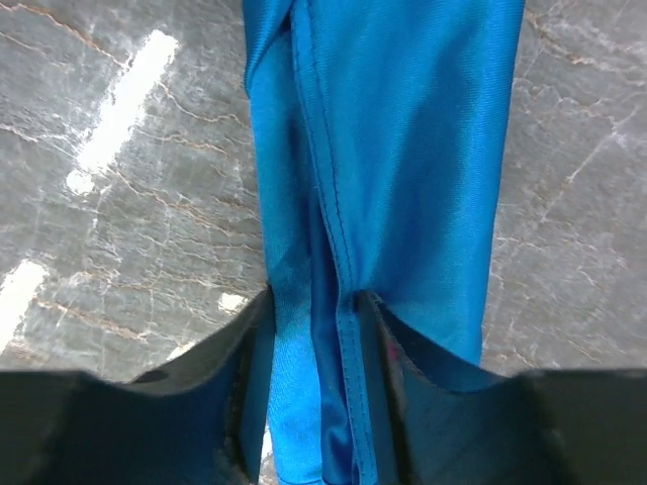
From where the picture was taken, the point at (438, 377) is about 7.1 centimeters away.
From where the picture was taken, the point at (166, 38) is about 11.4 centimeters away.
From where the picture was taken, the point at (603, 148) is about 14.2 centimeters away.
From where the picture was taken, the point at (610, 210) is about 15.3 centimeters away.
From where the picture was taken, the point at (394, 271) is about 14.3 centimeters away.
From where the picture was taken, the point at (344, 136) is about 12.6 centimeters away.
